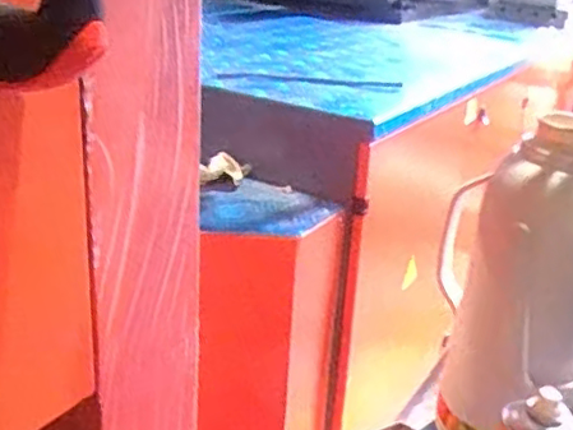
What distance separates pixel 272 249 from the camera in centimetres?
102.4

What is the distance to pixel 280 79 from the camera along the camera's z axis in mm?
1281

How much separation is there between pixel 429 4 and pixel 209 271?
4.762 ft

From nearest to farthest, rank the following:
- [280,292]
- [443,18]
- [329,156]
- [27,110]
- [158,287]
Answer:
[27,110], [158,287], [280,292], [329,156], [443,18]

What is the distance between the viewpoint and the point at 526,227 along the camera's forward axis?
2.052ft

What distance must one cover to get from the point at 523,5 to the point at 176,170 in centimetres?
198.1

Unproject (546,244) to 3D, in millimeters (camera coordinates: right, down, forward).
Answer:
(235, 27, 633)

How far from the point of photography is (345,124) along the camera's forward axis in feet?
3.735

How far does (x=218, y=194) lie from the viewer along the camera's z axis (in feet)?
3.656

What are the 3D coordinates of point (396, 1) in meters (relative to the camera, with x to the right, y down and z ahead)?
(0.324, -0.630, 2.097)

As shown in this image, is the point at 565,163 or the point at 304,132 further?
the point at 304,132

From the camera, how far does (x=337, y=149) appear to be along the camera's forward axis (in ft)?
3.893

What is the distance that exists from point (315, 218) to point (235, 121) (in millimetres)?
221

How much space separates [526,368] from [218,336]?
563 millimetres

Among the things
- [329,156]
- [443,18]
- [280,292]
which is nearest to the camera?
[280,292]

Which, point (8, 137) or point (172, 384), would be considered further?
point (172, 384)

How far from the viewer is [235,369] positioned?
1.156m

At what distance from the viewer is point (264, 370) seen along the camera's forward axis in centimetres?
115.3

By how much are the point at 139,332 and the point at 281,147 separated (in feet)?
1.832

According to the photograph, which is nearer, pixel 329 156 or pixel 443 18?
pixel 329 156

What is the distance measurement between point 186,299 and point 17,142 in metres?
0.237

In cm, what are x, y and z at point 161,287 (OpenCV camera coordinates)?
(-11.7, 6.8, 68.8)

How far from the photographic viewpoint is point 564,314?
2.139ft
